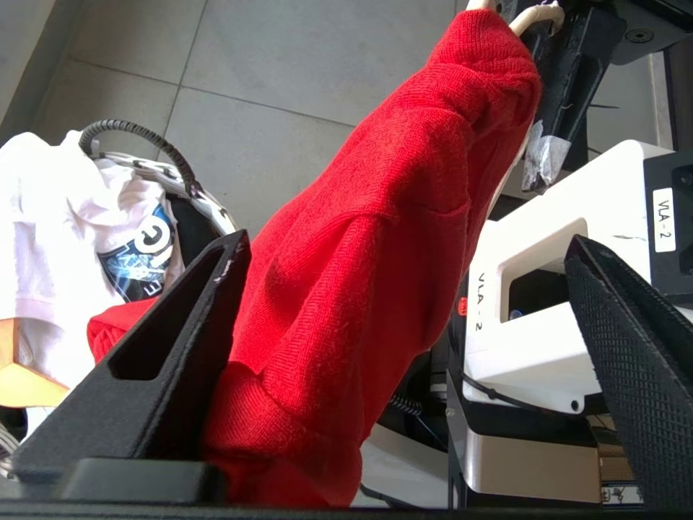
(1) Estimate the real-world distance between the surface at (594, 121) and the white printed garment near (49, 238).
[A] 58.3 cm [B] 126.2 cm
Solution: [B]
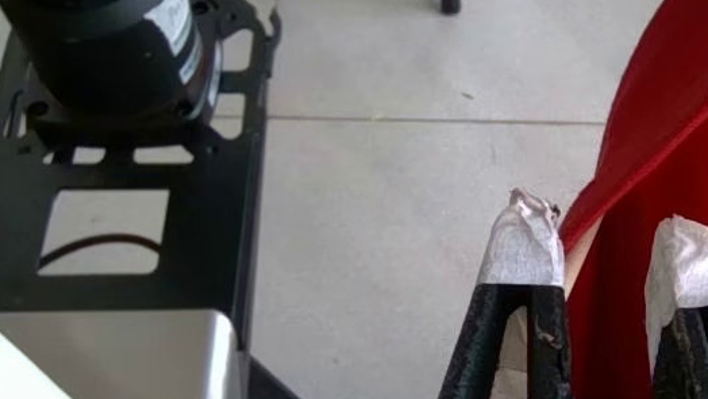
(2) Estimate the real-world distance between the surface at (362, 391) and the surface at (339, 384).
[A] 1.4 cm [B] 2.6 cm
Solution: [B]
